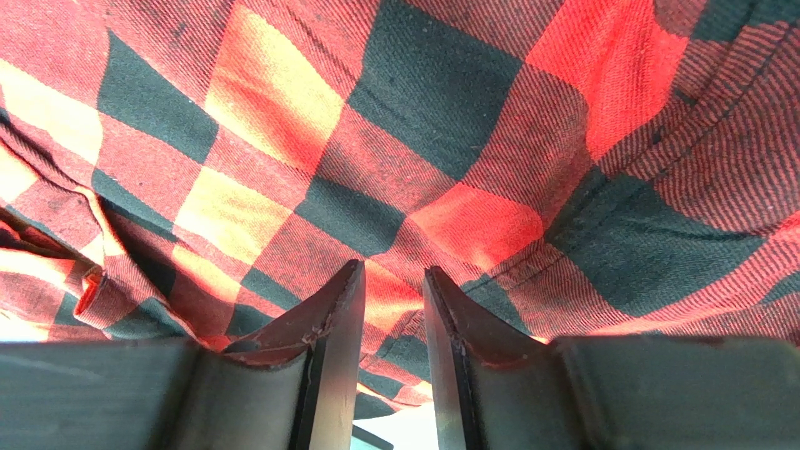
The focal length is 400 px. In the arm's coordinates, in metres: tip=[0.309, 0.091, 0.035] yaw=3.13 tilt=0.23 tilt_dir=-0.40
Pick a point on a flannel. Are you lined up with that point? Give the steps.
Flannel: at (540, 144)
Going straight down, the gripper lands at: (403, 234)
Offset right in the image: about 0.041 m
Offset up in the image: about 0.050 m
Image right, in the arm's axes = (cos(yaw), sin(yaw)) = (cos(3.13), sin(3.13)) = (-1.000, 0.012)
Image up, in the arm's axes = (-sin(yaw), cos(yaw)) = (-0.012, -1.000)
Move = offset right * image right + offset up * image up = 0.041 * (-1.000, 0.012) + 0.050 * (-0.012, -1.000) = (-0.042, -0.050) m
New position = tip + move = (0.309, 0.091) + (-0.042, -0.050) = (0.267, 0.041) m
Distance to move = sqrt((-0.042)^2 + (-0.050)^2) = 0.065 m
Lined up (within 0.02 m)? 0.065 >= 0.02, so no
